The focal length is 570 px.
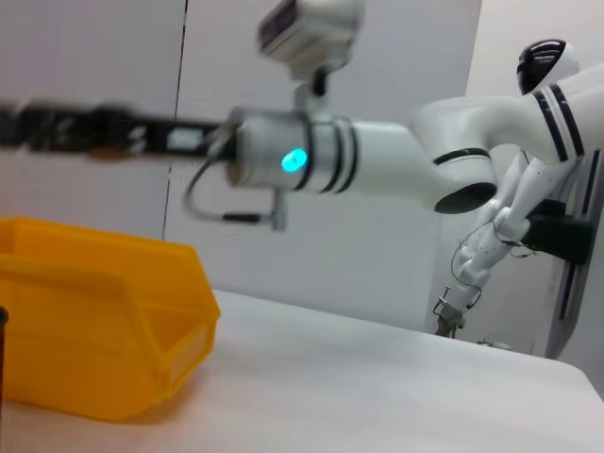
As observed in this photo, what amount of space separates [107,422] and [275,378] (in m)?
0.175

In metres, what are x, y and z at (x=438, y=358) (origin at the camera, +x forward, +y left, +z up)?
(0.687, -0.169, -0.154)

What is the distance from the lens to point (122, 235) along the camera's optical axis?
1.798 ft

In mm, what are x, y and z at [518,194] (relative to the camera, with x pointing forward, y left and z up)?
(1867, -717, 109)

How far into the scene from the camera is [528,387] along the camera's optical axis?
0.636 meters

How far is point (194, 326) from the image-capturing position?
53.3 cm

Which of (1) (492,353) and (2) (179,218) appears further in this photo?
(2) (179,218)

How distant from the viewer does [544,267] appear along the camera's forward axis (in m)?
2.358

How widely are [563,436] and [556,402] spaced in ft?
0.265

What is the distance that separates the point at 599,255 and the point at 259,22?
1533 mm

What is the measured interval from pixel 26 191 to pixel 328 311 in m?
0.434

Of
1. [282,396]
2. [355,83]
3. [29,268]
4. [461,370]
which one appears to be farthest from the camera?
[355,83]

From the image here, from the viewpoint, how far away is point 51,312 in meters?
0.426

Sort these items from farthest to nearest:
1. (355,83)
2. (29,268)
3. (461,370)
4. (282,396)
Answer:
(355,83)
(461,370)
(282,396)
(29,268)

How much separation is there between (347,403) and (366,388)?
0.149 feet

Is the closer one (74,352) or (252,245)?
(74,352)

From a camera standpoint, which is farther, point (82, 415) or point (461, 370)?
point (461, 370)

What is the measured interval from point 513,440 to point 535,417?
0.214 ft

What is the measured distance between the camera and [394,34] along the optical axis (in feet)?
2.511

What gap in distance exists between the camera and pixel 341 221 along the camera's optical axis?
0.811 metres

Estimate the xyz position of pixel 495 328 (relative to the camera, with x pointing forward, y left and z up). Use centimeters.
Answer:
(242.9, -83.8, -42.1)

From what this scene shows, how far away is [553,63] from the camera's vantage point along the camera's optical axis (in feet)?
6.474

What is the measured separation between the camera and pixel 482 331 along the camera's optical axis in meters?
2.446
